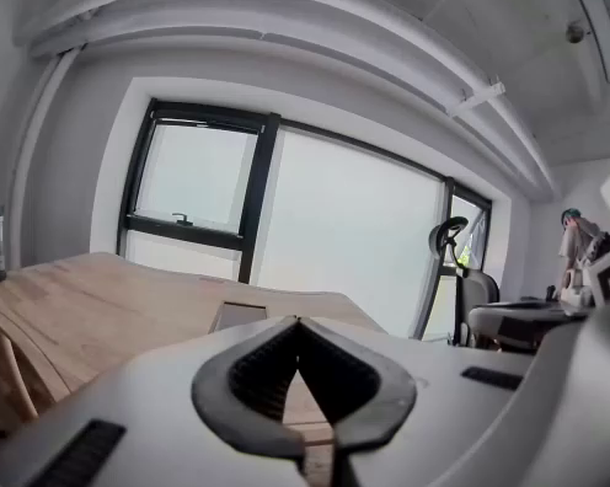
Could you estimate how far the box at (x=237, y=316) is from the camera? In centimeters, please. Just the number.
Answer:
42.0
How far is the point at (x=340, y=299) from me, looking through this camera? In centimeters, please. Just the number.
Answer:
90.9
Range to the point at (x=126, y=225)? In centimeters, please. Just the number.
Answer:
96.7
